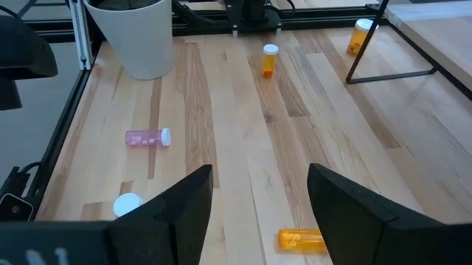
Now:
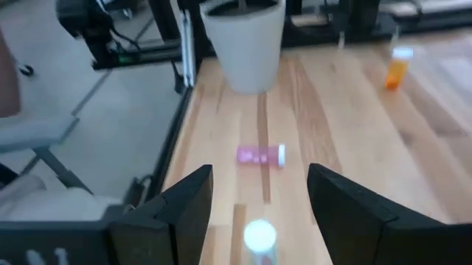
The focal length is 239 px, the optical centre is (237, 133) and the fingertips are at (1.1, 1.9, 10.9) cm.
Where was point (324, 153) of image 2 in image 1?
[204, 133]
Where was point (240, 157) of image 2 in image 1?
[130, 141]
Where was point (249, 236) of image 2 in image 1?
[119, 206]
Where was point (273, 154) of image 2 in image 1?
[159, 137]
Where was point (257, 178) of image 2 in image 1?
[144, 158]
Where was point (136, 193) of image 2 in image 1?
[16, 183]
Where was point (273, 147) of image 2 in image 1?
[160, 130]
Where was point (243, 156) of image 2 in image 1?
[133, 139]
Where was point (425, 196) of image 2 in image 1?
[271, 164]
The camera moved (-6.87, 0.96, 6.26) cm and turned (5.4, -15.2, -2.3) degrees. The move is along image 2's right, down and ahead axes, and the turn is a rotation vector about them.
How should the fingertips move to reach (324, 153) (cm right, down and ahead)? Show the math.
Match in image 1: (204, 133)
Lens distortion: small
Without the rotation = (204, 133) rotated by (-5.4, 15.2, 2.3) degrees = (267, 156)
Shift in x = 267 - 324 = -57 px
Pixels from centre = 267 - 237 = 30 px
Depth = (focal length * move right - pixels from centre * move ahead) / shift = (239 * (-6.87) - 30 * 6.26) / (-57) = (-1641.93 - 187.8) / (-57) = -1829.73 / (-57) = 32.1 cm
Right of the camera = (x - centre x) * depth / focal length = (324 - 237) * 32.1 / 239 = 11.7 cm
Down from the camera = (y - centre y) * depth / focal length = (153 - 133) * 32.1 / 239 = 2.7 cm
Offset = (right, down, depth) - fingertips = (11.7, 2.7, 32.1) - (1.1, 1.9, 10.9) = (10.6, 0.8, 21.2) cm
Would closing now pinch that exact spot? no
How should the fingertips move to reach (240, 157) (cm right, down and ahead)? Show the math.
Match in image 1: (130, 141)
Lens distortion: small
Without the rotation = (130, 141) rotated by (-5.4, 15.2, 2.3) degrees = (198, 160)
Shift in x = 198 - 240 = -42 px
Pixels from centre = 198 - 237 = -39 px
Depth = (focal length * move right - pixels from centre * move ahead) / shift = (239 * (-6.87) - (-39) * 6.26) / (-42) = (-1641.93 - (-244.14)) / (-42) = -1397.79 / (-42) = 33.3 cm
Right of the camera = (x - centre x) * depth / focal length = (240 - 237) * 33.3 / 239 = 0.4 cm
Down from the camera = (y - centre y) * depth / focal length = (157 - 133) * 33.3 / 239 = 3.3 cm
Offset = (right, down, depth) - fingertips = (0.4, 3.3, 33.3) - (1.1, 1.9, 10.9) = (-0.7, 1.4, 22.4) cm
Would closing now pinch that exact spot? no
